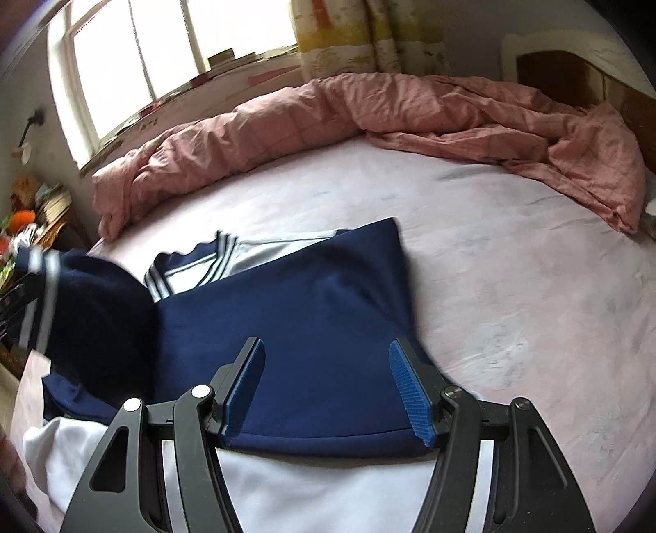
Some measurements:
### If I'm looking through this camera, how far away is the pale pink bed sheet at pixel (512, 286)? Answer in a sentence.
The distance between the lens and the pale pink bed sheet at pixel (512, 286) is 0.217 meters.

### If I'm looking through this camera, how far away is the crumpled pink duvet at pixel (370, 115)? Answer in a sentence.
The distance between the lens and the crumpled pink duvet at pixel (370, 115) is 0.550 meters.

### If I'm looking through this camera, how far away is the spot at (231, 120)? Answer in a sentence.
The distance between the lens and the spot at (231, 120) is 0.595 meters.

### If I'm looking through this camera, how far away is the spot at (170, 227)? Answer in a sentence.
The distance between the lens and the spot at (170, 227) is 0.521 meters.

### If I'm looking through this camera, how far away is the spot at (431, 115)? Answer in a sentence.
The distance between the lens and the spot at (431, 115) is 0.460 meters.

### If I'm looking through this camera, how far away is the spot at (441, 138)? Answer in a sentence.
The distance between the lens and the spot at (441, 138) is 0.460 meters.

### Estimate the distance between the camera and the spot at (445, 348). Answer in a sentence.
The camera sees the spot at (445, 348) at a depth of 0.196 meters.

### For this image, is the spot at (506, 135) less than 0.18 meters away from the camera? Return a boolean.
false

